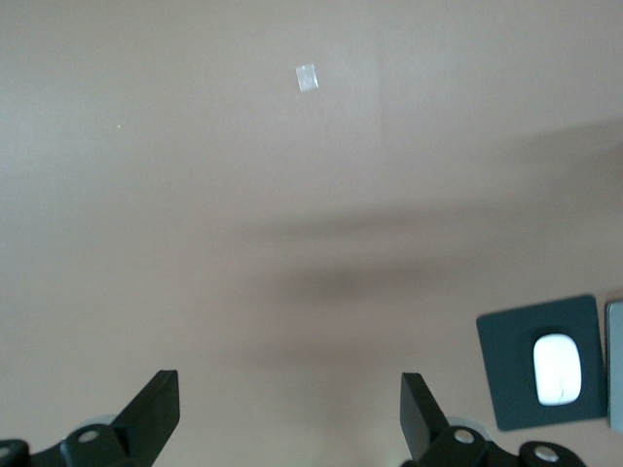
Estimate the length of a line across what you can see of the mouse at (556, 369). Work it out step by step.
Actual size ≈ 6.0 cm
Edge pixels: (535, 371), (580, 367)
Size in pixels = √((580 − 535)² + (371 − 367)²) = 45 px
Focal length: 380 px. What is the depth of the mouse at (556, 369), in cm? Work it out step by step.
Distance = focal length × actual size ÷ size in pixels = 380 × 6.0 ÷ 45 = 50.7 cm
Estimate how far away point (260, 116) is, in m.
0.51
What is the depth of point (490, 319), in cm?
54.3
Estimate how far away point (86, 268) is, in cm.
60.4
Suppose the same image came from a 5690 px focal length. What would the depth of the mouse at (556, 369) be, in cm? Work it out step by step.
Distance = focal length × actual size ÷ size in pixels = 5690 × 6.0 ÷ 45 = 758.7 cm
